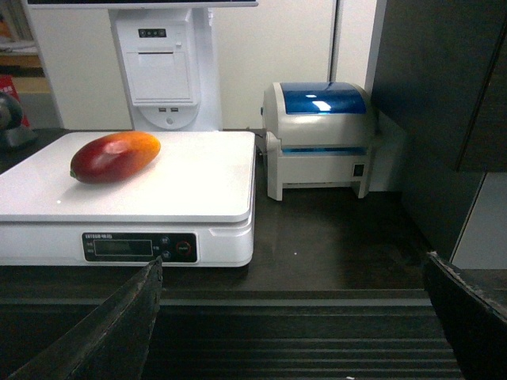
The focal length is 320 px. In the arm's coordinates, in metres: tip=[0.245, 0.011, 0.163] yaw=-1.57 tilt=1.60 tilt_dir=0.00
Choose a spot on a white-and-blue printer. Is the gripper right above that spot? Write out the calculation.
White-and-blue printer: at (318, 138)
Going straight down, the gripper lands: below the image
Gap right in the image ~ 0.076 m
Gap up in the image ~ 0.397 m
Image right, in the arm's axes = (cos(yaw), sin(yaw)) = (cos(-1.57), sin(-1.57)) = (0.001, -1.000)
Image up, in the arm's axes = (-sin(yaw), cos(yaw)) = (1.000, 0.001)
Move = gap right * image right + gap up * image up = 0.076 * (0.001, -1.000) + 0.397 * (1.000, 0.001) = (0.397, -0.076) m
Goal = tip + move = (0.245, 0.011) + (0.397, -0.076) = (0.642, -0.065) m
Length of the move = sqrt(0.397**2 + (-0.076)**2) = 0.404 m
Lined up (within 0.02 m)? 0.404 >= 0.02, so no
